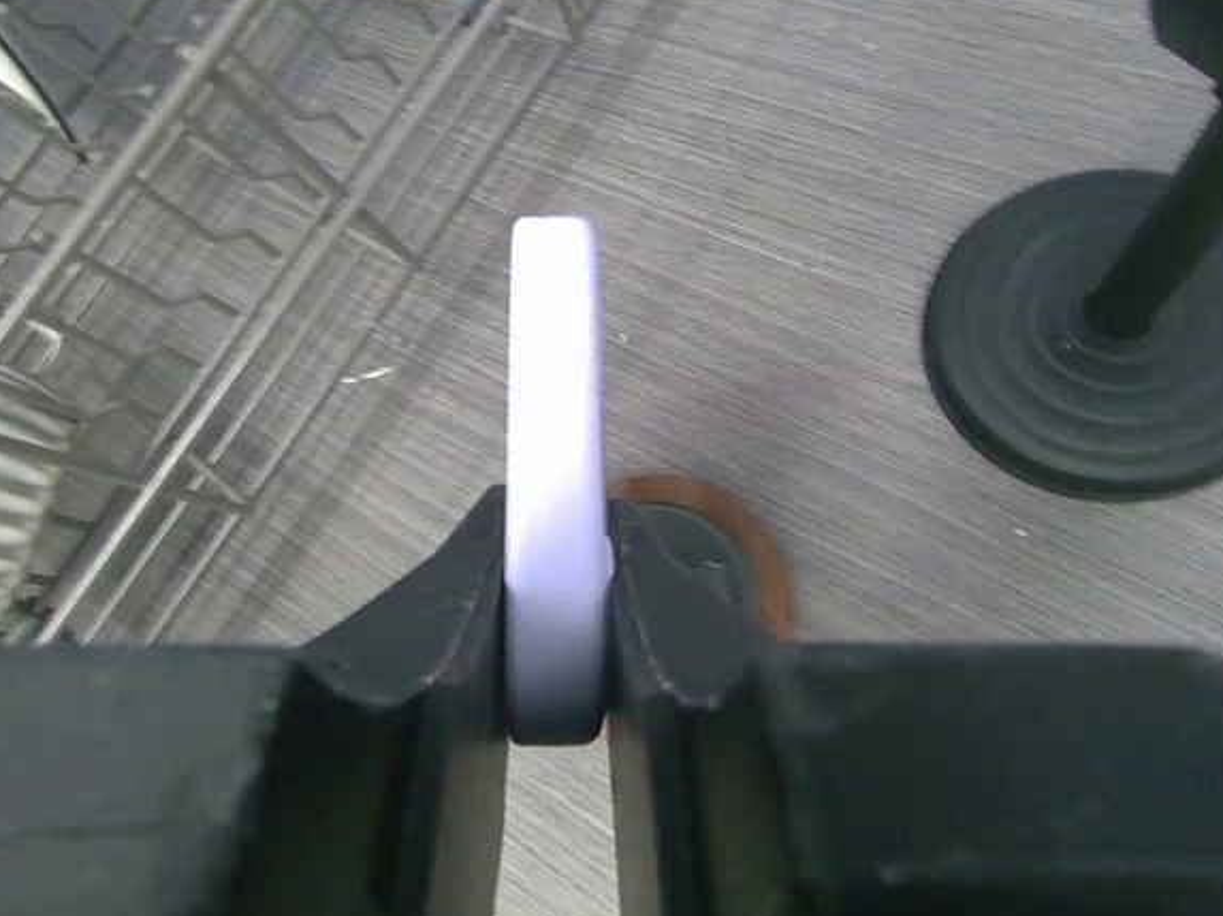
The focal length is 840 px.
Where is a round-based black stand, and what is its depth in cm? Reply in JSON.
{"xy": [1091, 314], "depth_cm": 25.7}
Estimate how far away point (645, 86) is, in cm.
35.6
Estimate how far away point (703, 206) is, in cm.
33.1
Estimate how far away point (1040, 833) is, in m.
0.029
